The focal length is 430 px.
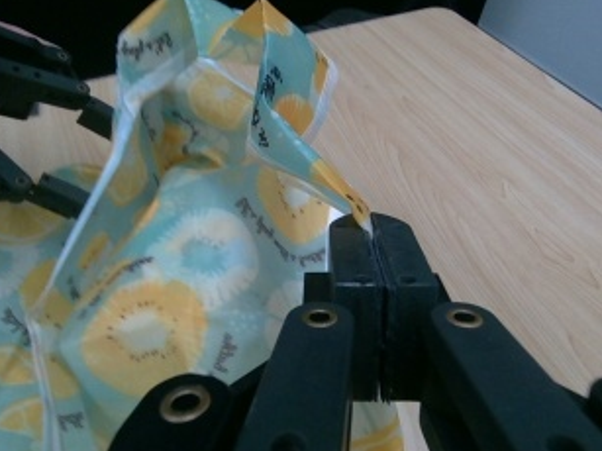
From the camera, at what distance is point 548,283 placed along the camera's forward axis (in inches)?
11.63

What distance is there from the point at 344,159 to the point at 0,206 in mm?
249

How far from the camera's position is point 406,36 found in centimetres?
52.1

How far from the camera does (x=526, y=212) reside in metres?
0.337

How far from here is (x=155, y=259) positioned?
170 mm

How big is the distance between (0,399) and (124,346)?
107 millimetres

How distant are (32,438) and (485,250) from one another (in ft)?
0.968

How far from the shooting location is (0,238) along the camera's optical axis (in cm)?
25.7

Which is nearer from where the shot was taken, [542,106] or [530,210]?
[530,210]

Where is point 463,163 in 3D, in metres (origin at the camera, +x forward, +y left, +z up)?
(0.374, -0.147, 0.056)

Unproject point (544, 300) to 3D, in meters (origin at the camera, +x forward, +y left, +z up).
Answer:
(0.286, -0.170, -0.053)

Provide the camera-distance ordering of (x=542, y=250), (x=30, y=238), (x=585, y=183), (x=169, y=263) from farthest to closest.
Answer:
(x=585, y=183) > (x=542, y=250) > (x=30, y=238) > (x=169, y=263)

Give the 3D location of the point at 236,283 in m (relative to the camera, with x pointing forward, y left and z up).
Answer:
(0.161, 0.024, -0.022)

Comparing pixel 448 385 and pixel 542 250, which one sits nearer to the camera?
pixel 448 385

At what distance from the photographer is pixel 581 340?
0.268 meters

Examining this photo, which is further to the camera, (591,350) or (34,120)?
(34,120)

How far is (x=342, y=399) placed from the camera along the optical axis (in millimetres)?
53

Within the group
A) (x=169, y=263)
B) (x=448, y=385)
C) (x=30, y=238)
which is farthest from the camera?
(x=30, y=238)

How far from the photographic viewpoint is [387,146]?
1.278 ft

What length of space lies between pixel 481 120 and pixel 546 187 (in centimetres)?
9.8

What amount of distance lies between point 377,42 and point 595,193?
300 millimetres

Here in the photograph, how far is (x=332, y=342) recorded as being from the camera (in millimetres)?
64

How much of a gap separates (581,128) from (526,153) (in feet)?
0.268
